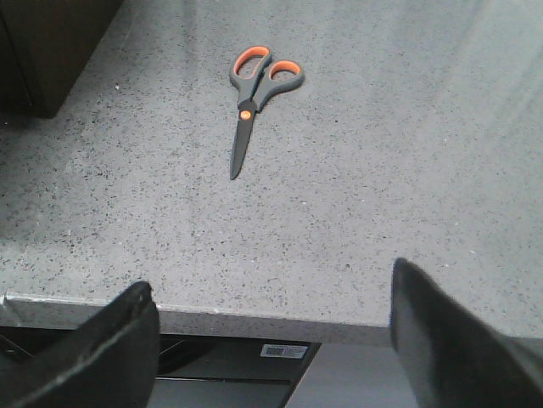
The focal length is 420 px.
Q: Please compute the straight-line distance between point (x=363, y=76) and the scissors near (x=253, y=98). Tell me briefly.
A: Going straight from point (x=363, y=76) to the scissors near (x=253, y=98) covers 14.8 cm.
Q: Measure point (x=356, y=170) to point (x=259, y=102), straight line. Tell me briefly.
A: The 3D distance between point (x=356, y=170) and point (x=259, y=102) comes to 12.0 cm.
Q: How far does point (x=81, y=274) sit from point (x=210, y=90)? Tell me briefly.
A: The distance of point (x=210, y=90) from point (x=81, y=274) is about 23.0 cm.
Q: What's the range from the camera to point (x=515, y=213)? Tell me briefly.
A: The estimated depth of point (x=515, y=213) from the camera is 37.6 cm.
Q: Which one's further back, the scissors near (x=253, y=98) or point (x=81, y=274)? Tell me briefly.
A: Of the scissors near (x=253, y=98) and point (x=81, y=274), the camera is farther from the scissors near (x=253, y=98).
Q: Distance of point (x=515, y=213) relative to point (x=288, y=121)? Tell me briefly.
A: Point (x=288, y=121) and point (x=515, y=213) are 22.4 cm apart.
